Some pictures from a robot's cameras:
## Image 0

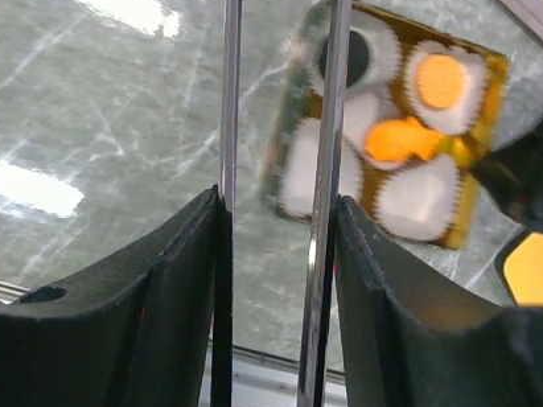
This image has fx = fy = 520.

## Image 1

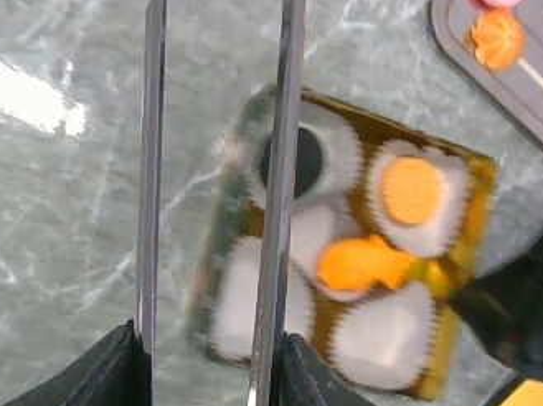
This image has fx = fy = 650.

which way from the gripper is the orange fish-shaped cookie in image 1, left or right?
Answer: right
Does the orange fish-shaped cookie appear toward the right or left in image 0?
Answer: right
